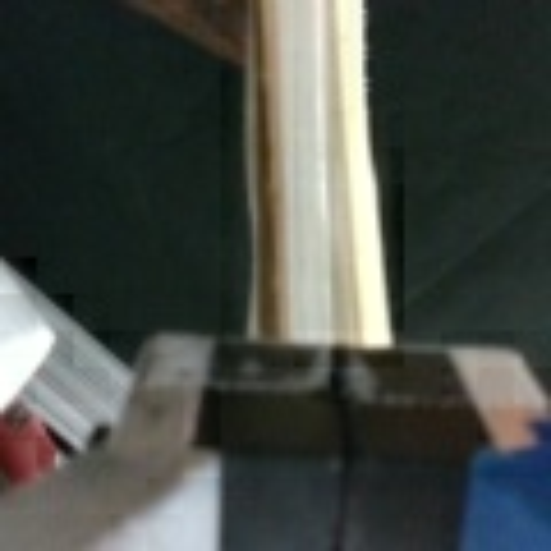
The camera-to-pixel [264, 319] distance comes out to 76 mm.
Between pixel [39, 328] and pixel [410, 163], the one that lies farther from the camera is pixel [410, 163].
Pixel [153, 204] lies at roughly 569 mm from the camera.
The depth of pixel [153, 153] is 549 mm.
